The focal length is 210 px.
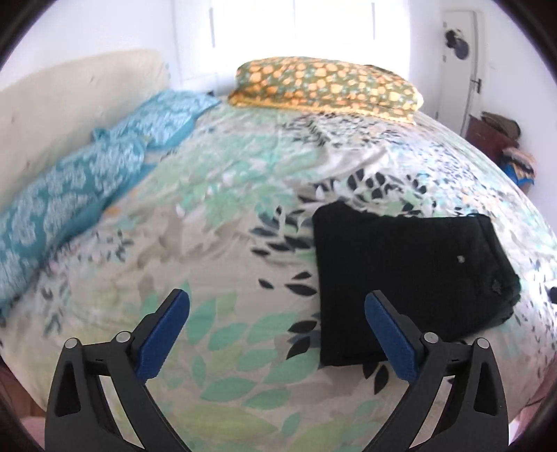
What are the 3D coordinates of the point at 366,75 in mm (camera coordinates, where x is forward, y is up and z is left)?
(742, 720, -423)

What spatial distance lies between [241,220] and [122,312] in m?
0.251

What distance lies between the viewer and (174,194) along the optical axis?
43.9cm

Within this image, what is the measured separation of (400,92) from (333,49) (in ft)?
4.337

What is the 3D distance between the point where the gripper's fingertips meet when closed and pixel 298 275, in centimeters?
15.6

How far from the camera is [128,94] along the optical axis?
2.481 feet

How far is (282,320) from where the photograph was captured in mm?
232

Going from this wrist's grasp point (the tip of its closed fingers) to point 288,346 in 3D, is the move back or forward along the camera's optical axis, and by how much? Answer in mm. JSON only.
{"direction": "forward", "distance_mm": 76}

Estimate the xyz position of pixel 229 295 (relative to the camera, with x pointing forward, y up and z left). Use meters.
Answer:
(0.261, -0.083, 0.059)

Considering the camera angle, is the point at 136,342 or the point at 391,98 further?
the point at 391,98

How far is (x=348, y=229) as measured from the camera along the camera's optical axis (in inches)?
11.45

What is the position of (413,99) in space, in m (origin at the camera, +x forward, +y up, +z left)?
(0.732, 0.626, -0.662)

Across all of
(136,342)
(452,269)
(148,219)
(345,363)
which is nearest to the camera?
(136,342)

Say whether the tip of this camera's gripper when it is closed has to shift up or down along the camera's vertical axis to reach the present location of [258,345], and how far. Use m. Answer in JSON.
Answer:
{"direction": "down", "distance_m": 0.091}

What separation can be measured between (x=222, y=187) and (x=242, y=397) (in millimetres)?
389

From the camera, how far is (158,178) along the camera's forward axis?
500 millimetres

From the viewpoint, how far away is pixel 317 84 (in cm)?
78.7

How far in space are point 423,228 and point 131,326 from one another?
43.4cm

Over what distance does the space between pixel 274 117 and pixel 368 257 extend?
0.829 m

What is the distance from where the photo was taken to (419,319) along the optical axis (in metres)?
0.174

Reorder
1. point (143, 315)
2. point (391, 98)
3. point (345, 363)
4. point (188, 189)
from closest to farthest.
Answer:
point (345, 363) → point (143, 315) → point (188, 189) → point (391, 98)

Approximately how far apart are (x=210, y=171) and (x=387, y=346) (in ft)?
1.691

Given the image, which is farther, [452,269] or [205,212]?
[205,212]

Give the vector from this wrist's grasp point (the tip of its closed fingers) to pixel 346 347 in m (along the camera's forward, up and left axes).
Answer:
(0.054, -0.084, -0.072)

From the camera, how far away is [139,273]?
28.8 cm

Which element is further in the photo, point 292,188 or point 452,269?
point 292,188

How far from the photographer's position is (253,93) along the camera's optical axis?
87.1 cm
